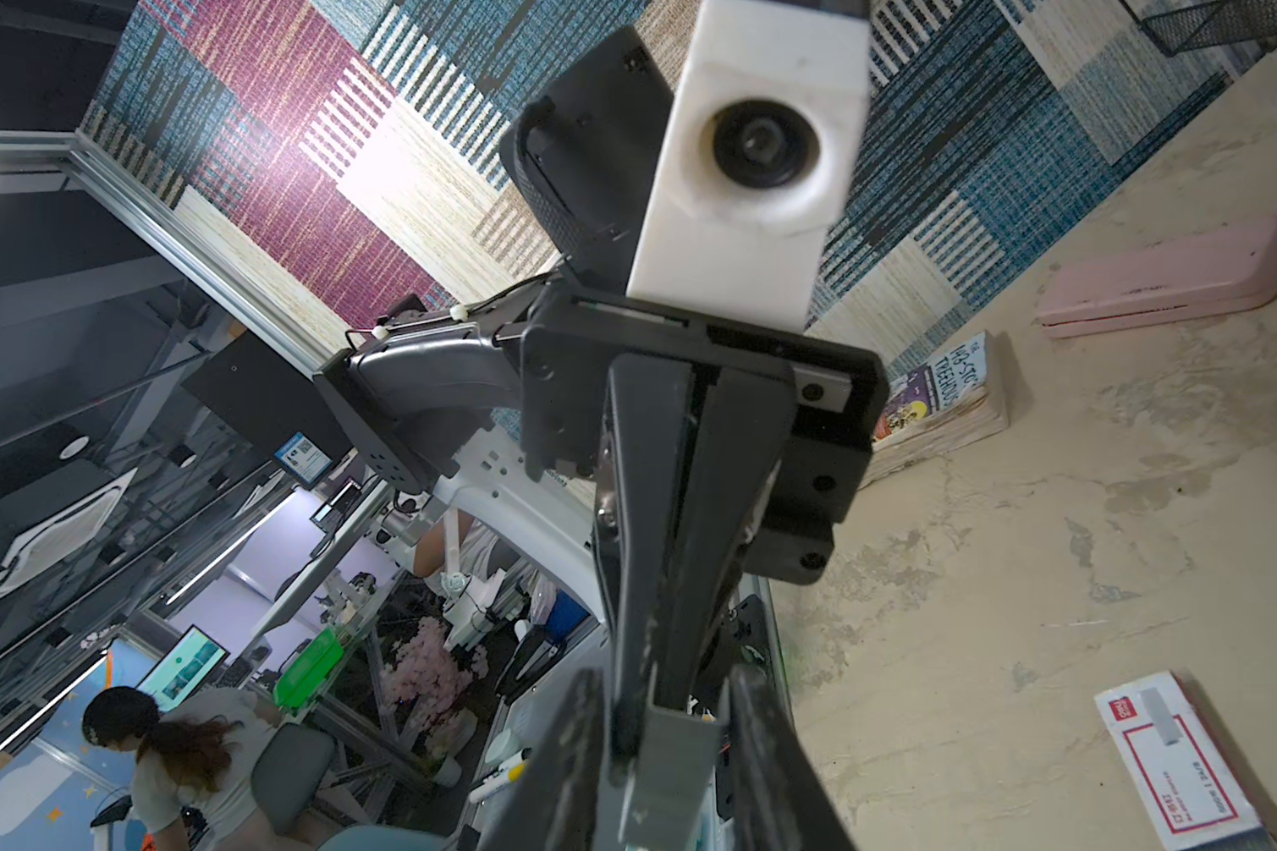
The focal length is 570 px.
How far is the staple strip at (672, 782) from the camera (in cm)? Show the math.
Physical span ~ 1.3 cm
Opposite edges: (630, 770), (703, 792)
Span in pixels = sqrt((703 - 630)**2 + (792 - 770)**2) = 76 px
Depth = focal length * physical span / span in pixels = 570 * 1.3 / 76 = 9.8 cm
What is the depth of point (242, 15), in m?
0.658
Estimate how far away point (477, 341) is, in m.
0.301
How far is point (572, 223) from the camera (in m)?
0.219
